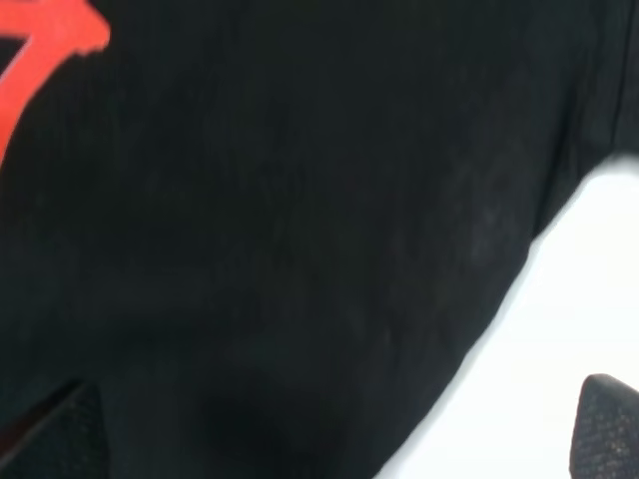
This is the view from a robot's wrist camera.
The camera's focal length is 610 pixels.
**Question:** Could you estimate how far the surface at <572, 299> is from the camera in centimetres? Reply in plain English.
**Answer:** 18.3 cm.

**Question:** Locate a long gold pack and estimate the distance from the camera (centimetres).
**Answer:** I can't spot any long gold pack.

